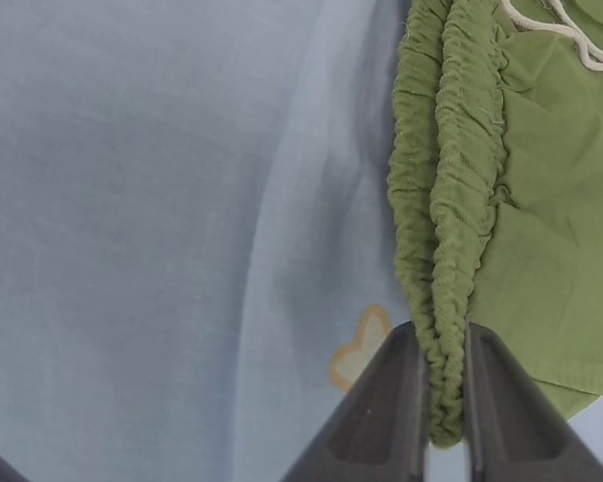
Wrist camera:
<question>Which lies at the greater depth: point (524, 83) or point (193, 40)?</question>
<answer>point (524, 83)</answer>
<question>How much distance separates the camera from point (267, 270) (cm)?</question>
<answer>10.0</answer>
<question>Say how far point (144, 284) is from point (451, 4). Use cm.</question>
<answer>12.7</answer>
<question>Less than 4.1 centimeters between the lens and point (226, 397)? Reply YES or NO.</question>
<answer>NO</answer>
